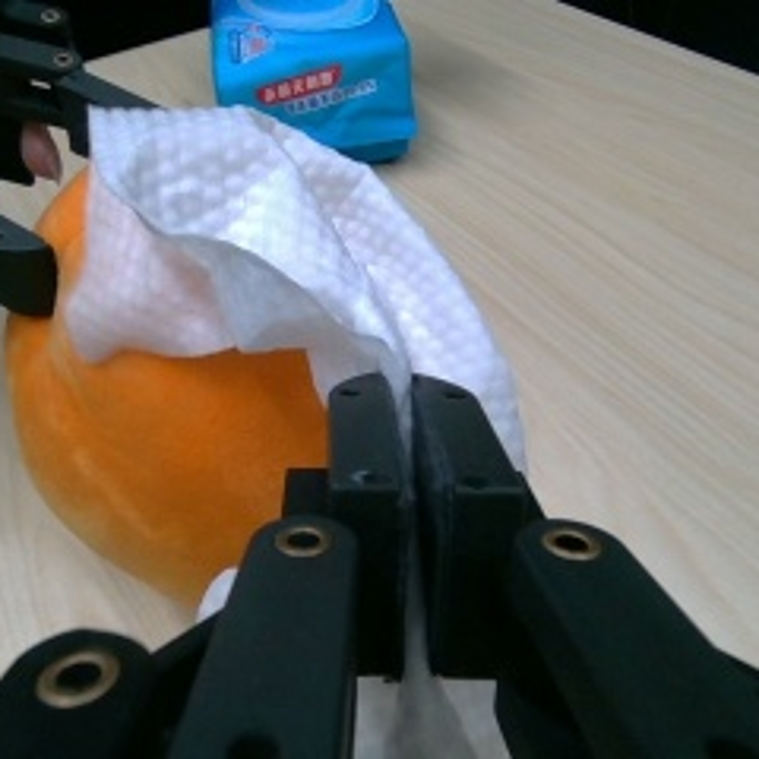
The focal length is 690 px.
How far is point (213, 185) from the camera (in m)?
0.103
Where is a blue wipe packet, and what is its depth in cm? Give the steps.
Position in the image: (311, 64)
Edge pixels: (216, 80), (409, 80)
Size in the image = 409 − 216 = 193 px
Real size ≈ 10.6 cm
Distance = focal length × real size ÷ size in the image = 690 × 10.6 ÷ 193 = 37.9 cm
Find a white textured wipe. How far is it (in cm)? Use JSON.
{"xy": [260, 251], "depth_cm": 10.0}
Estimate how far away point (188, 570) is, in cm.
16.7
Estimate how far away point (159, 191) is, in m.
0.101
